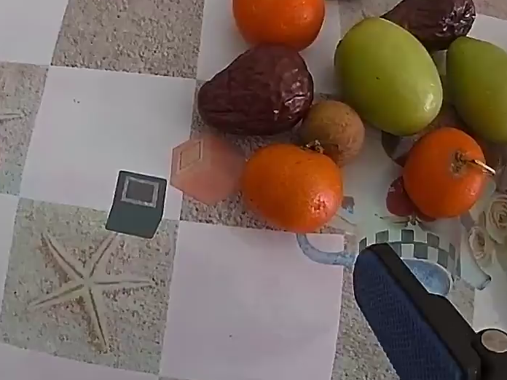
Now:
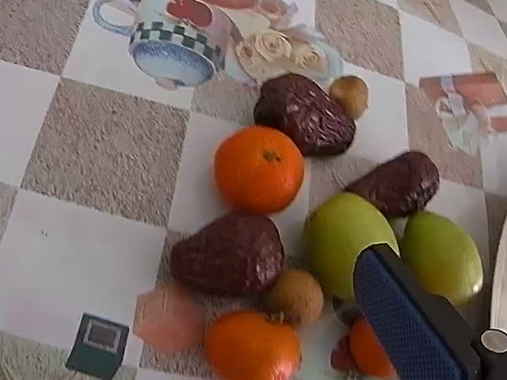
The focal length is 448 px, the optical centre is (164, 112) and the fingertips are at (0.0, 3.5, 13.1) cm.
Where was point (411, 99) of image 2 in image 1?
out of view
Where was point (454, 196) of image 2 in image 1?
[498, 30]
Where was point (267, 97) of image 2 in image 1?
out of view
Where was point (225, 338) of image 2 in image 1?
[253, 167]
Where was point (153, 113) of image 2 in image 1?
out of view
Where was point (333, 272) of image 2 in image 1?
[370, 99]
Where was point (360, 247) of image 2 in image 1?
[394, 72]
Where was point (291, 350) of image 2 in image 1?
[331, 179]
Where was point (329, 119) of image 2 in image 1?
out of view
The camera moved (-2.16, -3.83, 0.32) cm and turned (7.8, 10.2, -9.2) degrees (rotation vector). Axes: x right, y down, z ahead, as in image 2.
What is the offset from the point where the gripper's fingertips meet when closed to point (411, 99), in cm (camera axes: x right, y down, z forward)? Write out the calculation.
In image 1: out of view, so can't triangulate
Depth ~ 25.0 cm
Right of the camera ~ 15.5 cm
Down from the camera ~ -0.8 cm
From the fingertips = (right, down, depth) - fingertips = (15.5, -0.8, 25.0) - (0.0, 3.5, 13.1) = (15.5, -4.3, 11.9) cm
Would the fingertips close on that exact spot? no
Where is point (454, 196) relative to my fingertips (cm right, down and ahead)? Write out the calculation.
In image 1: (498, 30)
Lens distortion: too large to triangulate
Depth ~ 22.3 cm
Right of the camera ~ 17.3 cm
Down from the camera ~ 5.0 cm
From the fingertips = (right, down, depth) - fingertips = (17.3, 5.0, 22.3) - (0.0, 3.5, 13.1) = (17.3, 1.5, 9.2) cm
Would the fingertips close on that exact spot? no
